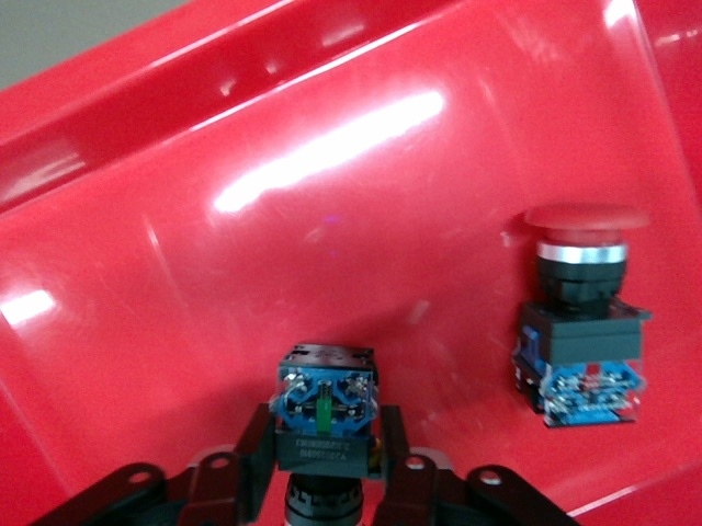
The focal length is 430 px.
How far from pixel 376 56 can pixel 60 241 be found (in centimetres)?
13.9

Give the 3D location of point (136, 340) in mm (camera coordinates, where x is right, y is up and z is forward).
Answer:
(-87, -29, 168)

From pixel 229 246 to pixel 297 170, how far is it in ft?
0.128

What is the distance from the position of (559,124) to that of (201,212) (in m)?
0.141

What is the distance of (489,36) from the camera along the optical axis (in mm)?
156

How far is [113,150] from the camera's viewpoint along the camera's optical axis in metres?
0.154

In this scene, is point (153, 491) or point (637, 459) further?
point (637, 459)

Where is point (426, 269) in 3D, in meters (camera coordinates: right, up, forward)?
(0.028, -0.001, 0.168)

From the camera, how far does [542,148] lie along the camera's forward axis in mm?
163

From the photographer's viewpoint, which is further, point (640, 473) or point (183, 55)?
point (640, 473)

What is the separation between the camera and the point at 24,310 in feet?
0.541

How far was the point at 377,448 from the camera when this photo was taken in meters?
0.144

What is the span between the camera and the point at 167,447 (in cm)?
17.5

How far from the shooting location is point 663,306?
17.4 centimetres

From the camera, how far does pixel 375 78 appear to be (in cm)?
15.7

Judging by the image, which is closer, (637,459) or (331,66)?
(331,66)

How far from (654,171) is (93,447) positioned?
252mm
